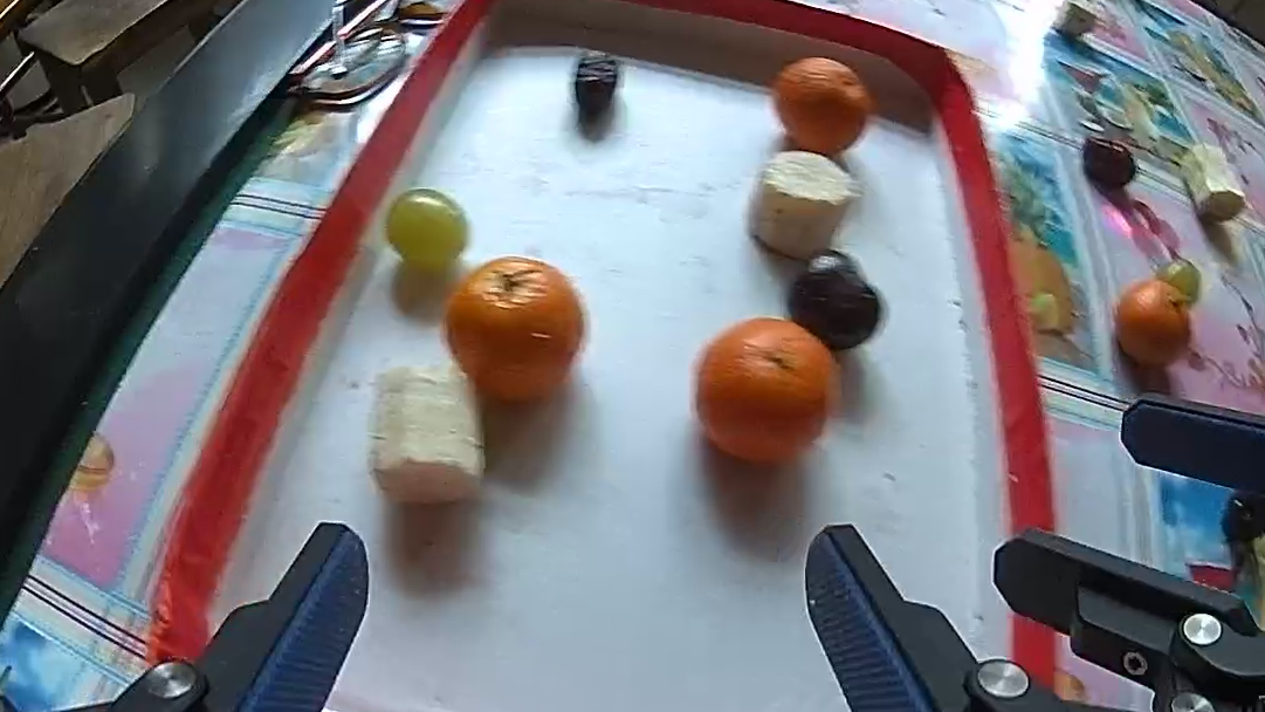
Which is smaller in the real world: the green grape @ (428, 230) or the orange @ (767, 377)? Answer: The green grape.
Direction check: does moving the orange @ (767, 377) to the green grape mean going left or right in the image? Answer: Left.
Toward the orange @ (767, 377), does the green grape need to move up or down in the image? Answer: Down.
